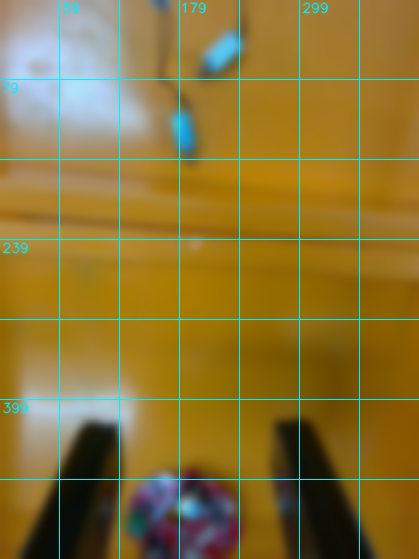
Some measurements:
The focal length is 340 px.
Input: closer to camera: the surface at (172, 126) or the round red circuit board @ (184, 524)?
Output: The surface at (172, 126), I think.
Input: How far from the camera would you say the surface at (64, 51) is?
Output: Roughly 19.2 cm from the viewpoint.
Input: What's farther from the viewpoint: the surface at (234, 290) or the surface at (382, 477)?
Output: The surface at (382, 477) is farther.
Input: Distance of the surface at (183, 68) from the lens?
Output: It's roughly 19.6 cm from the lens.
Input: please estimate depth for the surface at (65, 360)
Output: Its depth is about 24.1 cm.
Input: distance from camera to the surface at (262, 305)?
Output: The depth is 23.5 cm.
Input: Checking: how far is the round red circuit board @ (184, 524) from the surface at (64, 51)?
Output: About 33.9 cm.
